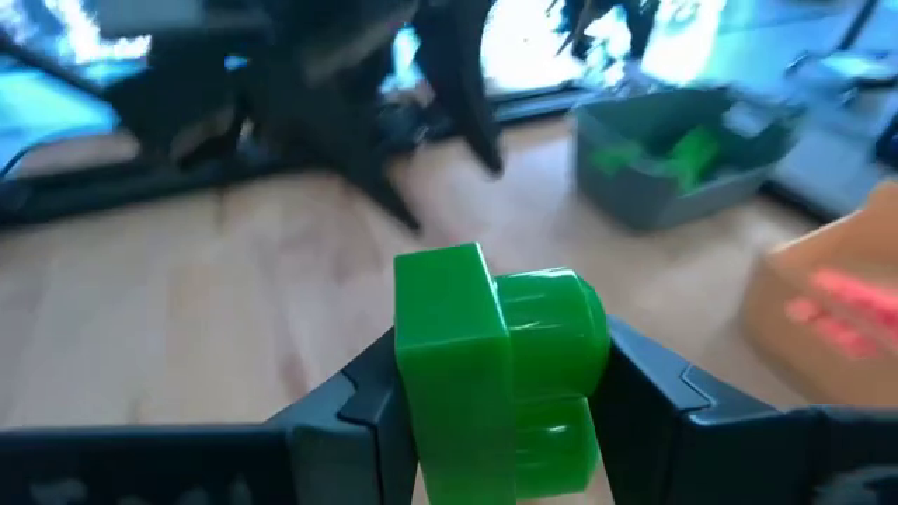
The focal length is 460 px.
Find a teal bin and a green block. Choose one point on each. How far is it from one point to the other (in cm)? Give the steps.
Teal bin: at (681, 147), depth ≈ 49.9 cm
Green block: at (503, 342), depth ≈ 7.4 cm
Gap in the image plane ≈ 27.4 cm
Depth gap = 49.9 − 7.4 = 42.5 cm
Total distance = √(gap in the image plane² + depth gap²) = √(27.4² + 42.5²) = 50.6 cm
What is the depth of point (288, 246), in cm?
41.7
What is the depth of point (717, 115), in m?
0.51
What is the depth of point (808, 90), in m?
3.00
